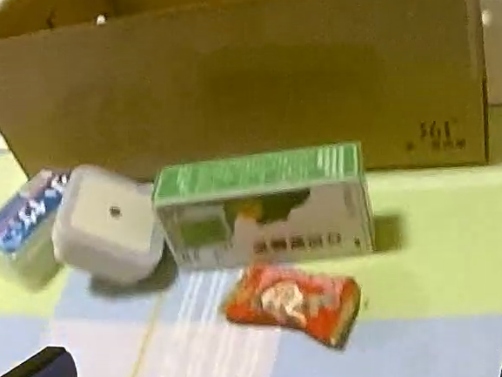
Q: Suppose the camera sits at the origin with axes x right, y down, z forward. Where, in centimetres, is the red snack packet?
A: [0.3, 5.4, 33.0]
